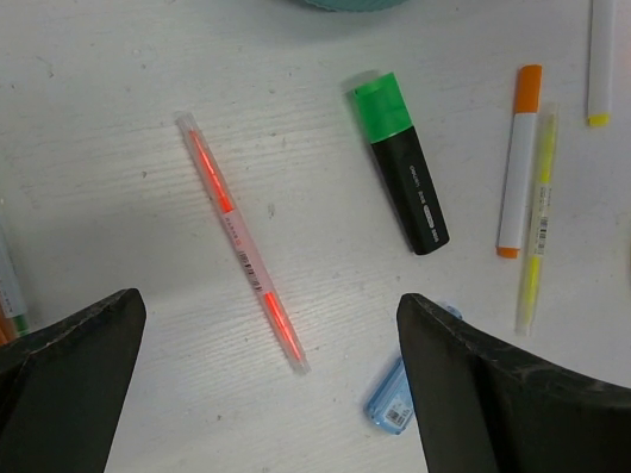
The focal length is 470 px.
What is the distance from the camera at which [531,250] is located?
0.318 m

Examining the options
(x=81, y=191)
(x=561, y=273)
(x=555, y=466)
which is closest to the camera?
(x=555, y=466)

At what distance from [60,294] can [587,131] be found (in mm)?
348

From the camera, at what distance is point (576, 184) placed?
1.095ft

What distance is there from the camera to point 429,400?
4.71 inches

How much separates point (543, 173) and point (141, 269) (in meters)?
0.258

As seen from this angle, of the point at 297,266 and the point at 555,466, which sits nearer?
the point at 555,466

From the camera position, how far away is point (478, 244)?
1.009 feet

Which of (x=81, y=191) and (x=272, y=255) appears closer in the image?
(x=81, y=191)

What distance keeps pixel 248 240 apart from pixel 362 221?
7.0 centimetres

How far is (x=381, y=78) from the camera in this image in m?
0.260

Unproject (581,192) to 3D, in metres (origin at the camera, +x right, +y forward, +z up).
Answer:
(0.184, 0.336, 0.030)

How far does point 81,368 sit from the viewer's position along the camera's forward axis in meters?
0.103

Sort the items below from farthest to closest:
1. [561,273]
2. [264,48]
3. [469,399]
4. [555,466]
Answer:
[561,273], [264,48], [469,399], [555,466]

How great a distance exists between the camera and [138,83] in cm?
23.0

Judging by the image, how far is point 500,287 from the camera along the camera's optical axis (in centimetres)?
31.6

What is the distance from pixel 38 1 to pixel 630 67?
1.230 feet

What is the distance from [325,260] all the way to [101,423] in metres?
0.172

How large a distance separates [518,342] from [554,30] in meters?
0.208

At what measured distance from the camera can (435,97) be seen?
0.953 feet

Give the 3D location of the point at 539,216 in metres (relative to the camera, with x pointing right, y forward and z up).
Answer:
(0.146, 0.315, 0.013)

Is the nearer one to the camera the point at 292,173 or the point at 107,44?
the point at 107,44

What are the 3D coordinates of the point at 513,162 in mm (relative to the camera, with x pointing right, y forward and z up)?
(127, 310, 47)
